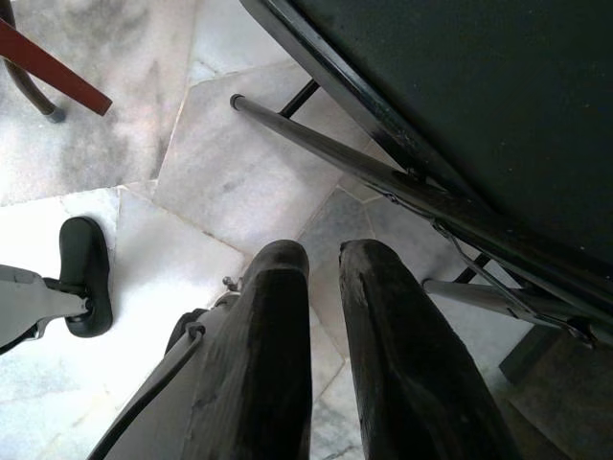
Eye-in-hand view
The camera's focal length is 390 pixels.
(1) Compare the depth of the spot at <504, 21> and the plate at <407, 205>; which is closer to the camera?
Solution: Not in this picture.
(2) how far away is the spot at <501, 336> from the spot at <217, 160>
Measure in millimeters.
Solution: 573mm.
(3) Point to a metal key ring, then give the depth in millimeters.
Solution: Metal key ring not visible.
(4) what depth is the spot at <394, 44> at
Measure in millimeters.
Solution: 202mm.
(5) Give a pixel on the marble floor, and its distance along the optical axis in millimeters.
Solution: <144, 144>, 625mm
